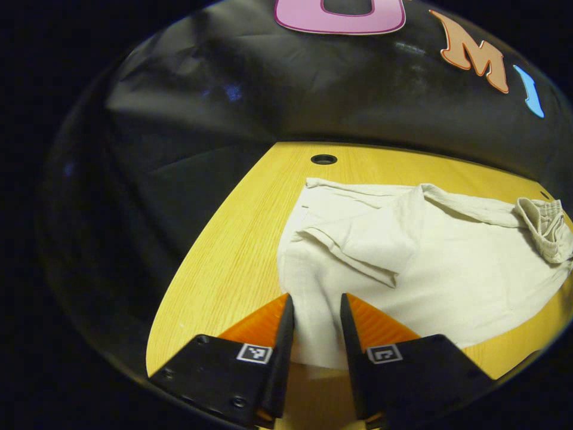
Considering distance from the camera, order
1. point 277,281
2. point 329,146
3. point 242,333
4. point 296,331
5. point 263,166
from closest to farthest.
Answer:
1. point 242,333
2. point 296,331
3. point 277,281
4. point 263,166
5. point 329,146

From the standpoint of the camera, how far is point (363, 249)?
158mm

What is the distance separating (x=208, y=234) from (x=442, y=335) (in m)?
0.233

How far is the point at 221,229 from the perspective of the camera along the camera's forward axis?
0.703ft

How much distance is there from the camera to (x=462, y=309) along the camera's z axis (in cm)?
8.7

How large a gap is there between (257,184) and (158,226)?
437 millimetres

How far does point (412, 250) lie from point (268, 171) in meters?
0.269

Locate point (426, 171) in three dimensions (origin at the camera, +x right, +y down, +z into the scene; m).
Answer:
(0.281, -0.107, 0.306)

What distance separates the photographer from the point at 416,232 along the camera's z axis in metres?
0.161

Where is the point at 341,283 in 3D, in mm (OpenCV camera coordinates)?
(42, 63, 140)

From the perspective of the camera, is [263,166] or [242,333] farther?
[263,166]

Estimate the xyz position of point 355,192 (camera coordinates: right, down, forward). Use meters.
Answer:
(0.093, -0.036, 0.245)

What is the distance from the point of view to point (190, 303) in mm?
137

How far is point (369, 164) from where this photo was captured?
0.334 metres

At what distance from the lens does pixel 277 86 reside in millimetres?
322

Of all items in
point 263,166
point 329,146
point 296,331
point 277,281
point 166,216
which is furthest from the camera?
point 166,216

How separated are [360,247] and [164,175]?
541 mm

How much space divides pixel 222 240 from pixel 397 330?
0.607 ft

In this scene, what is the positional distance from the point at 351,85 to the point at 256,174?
0.962 feet

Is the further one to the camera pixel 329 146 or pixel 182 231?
pixel 182 231

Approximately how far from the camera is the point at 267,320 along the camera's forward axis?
9.8 centimetres

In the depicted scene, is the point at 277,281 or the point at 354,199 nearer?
the point at 277,281

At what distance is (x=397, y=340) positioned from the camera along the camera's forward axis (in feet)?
0.207
